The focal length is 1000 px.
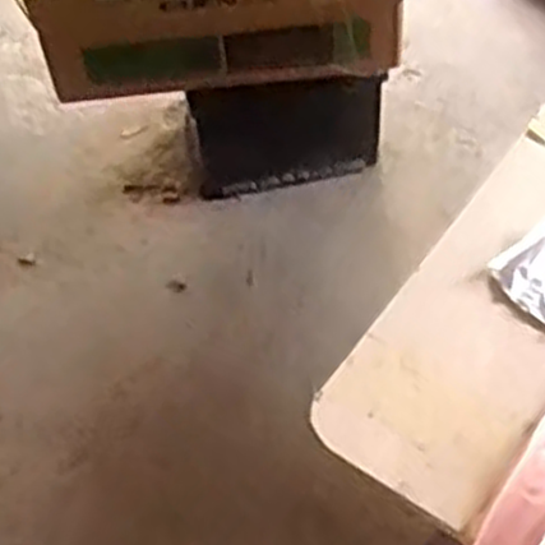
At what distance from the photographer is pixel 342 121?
1.195 meters

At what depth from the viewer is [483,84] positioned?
4.312 ft

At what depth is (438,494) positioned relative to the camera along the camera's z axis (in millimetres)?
553

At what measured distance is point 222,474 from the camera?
3.452 ft

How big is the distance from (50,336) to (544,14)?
30.82 inches

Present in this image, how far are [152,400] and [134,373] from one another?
0.038m

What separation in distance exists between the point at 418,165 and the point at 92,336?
0.441 metres

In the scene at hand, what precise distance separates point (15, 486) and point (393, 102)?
25.18 inches

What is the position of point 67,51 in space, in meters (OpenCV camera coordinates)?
(-0.210, -0.226, 1.017)

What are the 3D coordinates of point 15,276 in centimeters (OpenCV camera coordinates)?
(-30.5, 0.4, 119.9)

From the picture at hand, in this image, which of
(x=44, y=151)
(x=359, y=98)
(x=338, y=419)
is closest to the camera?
(x=338, y=419)

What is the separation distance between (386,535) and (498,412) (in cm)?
45.4

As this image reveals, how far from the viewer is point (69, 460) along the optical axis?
1.061 m

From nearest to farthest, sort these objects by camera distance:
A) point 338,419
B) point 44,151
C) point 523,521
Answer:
point 523,521 < point 338,419 < point 44,151

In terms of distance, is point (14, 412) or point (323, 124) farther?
point (323, 124)

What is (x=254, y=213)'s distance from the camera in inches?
48.21

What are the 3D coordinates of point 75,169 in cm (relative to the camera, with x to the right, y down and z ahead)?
(-24.9, -13.1, 126.9)

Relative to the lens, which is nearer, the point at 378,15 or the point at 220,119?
the point at 378,15

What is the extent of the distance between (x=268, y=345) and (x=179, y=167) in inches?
10.80

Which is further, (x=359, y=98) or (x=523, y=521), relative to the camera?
(x=359, y=98)

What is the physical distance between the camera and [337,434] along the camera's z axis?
22.66 inches

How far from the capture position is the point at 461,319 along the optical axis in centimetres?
61.7

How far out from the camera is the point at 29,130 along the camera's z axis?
4.305 ft
